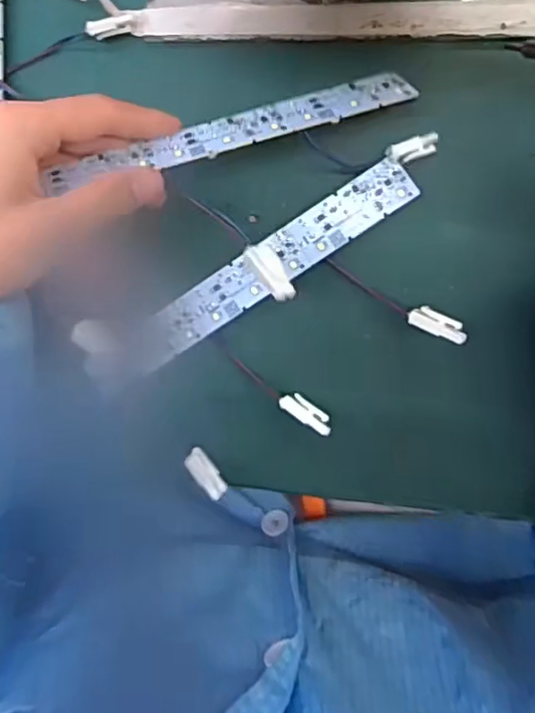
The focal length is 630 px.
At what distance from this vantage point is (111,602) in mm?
424

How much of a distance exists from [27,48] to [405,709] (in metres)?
0.40

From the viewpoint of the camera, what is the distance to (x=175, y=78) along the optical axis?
319 millimetres

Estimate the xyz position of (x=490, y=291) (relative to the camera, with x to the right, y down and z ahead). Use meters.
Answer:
(0.112, -0.041, 0.343)

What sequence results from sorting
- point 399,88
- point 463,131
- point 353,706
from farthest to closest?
point 353,706 > point 463,131 > point 399,88

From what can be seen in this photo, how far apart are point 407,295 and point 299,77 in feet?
0.42

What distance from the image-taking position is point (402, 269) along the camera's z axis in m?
0.34

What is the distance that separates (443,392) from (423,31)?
187 mm

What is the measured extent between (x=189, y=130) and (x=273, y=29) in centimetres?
8.2

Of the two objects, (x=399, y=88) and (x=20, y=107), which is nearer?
(x=20, y=107)

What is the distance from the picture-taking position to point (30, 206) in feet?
0.78

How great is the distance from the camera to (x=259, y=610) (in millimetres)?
418

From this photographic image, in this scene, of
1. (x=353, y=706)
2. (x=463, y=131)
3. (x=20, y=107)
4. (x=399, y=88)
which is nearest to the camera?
(x=20, y=107)

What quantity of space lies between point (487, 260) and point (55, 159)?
22.4 centimetres

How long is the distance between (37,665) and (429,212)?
316 millimetres

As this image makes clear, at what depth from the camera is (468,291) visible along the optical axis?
0.34 meters

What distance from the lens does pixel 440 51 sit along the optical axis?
0.31 meters

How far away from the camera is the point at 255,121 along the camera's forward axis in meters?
0.28

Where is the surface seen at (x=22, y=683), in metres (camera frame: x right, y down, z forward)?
(-0.128, 0.156, 0.364)

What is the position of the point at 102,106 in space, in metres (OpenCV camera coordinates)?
(-0.071, -0.109, 0.248)

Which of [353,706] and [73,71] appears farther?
[353,706]

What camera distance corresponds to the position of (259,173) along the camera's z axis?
34.7 cm

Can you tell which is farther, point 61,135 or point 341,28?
point 341,28
